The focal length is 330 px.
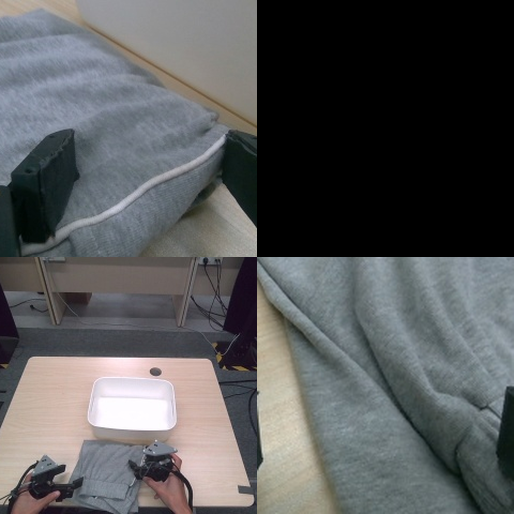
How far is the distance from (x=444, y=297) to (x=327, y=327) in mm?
63

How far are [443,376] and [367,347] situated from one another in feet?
0.109

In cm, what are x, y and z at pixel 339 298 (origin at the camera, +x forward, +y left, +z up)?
(14.8, 2.1, 3.9)

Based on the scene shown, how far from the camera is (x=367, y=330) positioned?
0.452ft

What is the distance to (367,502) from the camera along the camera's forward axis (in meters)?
0.097

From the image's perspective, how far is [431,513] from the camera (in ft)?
0.323

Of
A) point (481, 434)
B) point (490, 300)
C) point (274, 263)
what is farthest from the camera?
point (490, 300)

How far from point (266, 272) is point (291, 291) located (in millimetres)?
19

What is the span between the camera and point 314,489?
0.113 metres

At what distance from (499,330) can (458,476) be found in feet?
0.280

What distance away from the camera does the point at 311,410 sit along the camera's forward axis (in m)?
0.127

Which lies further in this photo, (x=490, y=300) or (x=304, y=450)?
(x=490, y=300)

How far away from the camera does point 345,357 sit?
127mm

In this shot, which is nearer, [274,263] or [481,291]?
[274,263]

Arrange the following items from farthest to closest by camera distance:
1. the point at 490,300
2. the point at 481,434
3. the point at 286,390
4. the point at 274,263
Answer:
the point at 490,300 → the point at 274,263 → the point at 286,390 → the point at 481,434

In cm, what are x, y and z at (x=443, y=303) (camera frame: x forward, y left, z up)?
(16.4, -2.8, 4.0)

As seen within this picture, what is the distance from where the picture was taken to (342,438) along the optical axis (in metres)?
0.107

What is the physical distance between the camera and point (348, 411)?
0.376 feet

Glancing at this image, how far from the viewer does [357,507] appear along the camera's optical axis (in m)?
0.096

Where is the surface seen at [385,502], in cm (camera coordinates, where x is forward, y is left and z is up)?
(9.7, 0.0, -3.4)

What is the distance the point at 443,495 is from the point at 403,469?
0.046 ft

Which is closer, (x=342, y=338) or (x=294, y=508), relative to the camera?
(x=294, y=508)

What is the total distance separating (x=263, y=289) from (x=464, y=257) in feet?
0.352
